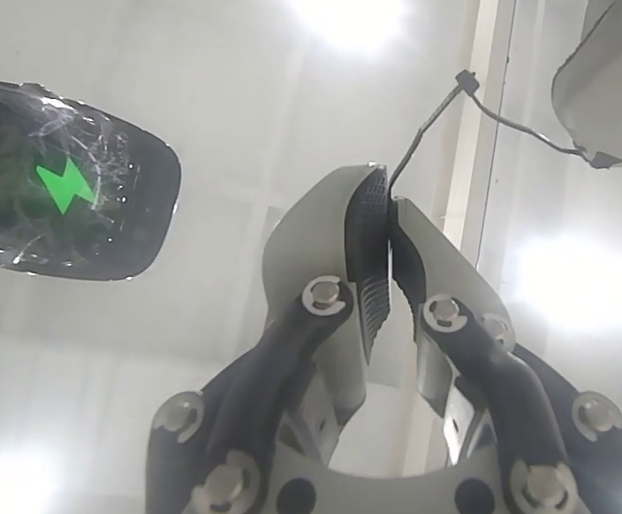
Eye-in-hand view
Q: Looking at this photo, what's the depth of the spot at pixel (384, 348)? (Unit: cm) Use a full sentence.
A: The spot at pixel (384, 348) appears at a camera distance of 286.7 cm.
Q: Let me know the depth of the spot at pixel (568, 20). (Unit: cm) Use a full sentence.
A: The depth of the spot at pixel (568, 20) is 284.2 cm.
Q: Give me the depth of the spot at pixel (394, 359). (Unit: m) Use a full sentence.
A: The spot at pixel (394, 359) appears at a camera distance of 2.838 m.
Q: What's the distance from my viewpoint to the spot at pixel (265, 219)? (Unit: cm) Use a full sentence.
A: The camera is separated from the spot at pixel (265, 219) by 259.4 cm.
